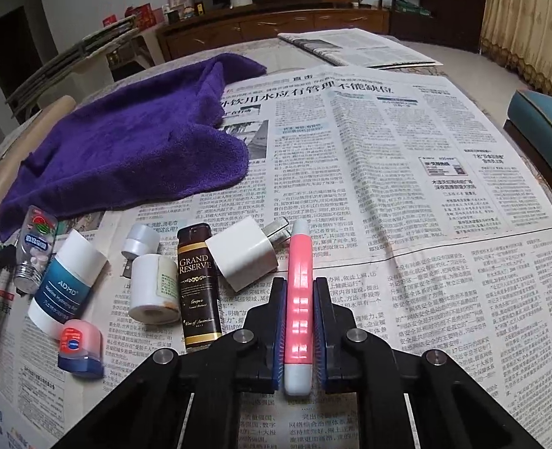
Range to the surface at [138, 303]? About 11.1 cm
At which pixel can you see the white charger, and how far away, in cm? [242, 252], 12.3 cm
